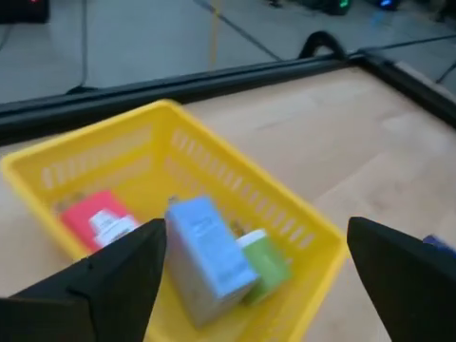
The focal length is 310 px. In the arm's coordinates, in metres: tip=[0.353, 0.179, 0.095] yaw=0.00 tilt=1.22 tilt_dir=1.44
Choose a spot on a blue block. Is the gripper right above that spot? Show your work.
Blue block: pixel (207, 251)
Going straight down, the gripper lands at: (207, 304)
Gap right in the image ~ -0.004 m
Gap up in the image ~ 0.022 m
Image right, in the arm's axes = (cos(yaw), sin(yaw)) = (cos(0.00), sin(0.00)) = (1.000, 0.000)
Image up, in the arm's axes = (-sin(yaw), cos(yaw)) = (0.000, 1.000)
Move = gap right * image right + gap up * image up = -0.004 * (1.000, 0.000) + 0.022 * (0.000, 1.000) = (-0.004, 0.022) m
New position = tip + move = (0.353, 0.179) + (-0.004, 0.022) = (0.349, 0.201) m
Distance to move = sqrt((-0.004)**2 + 0.022**2) = 0.022 m
Lined up (within 0.02 m)? 0.022 >= 0.02, so no
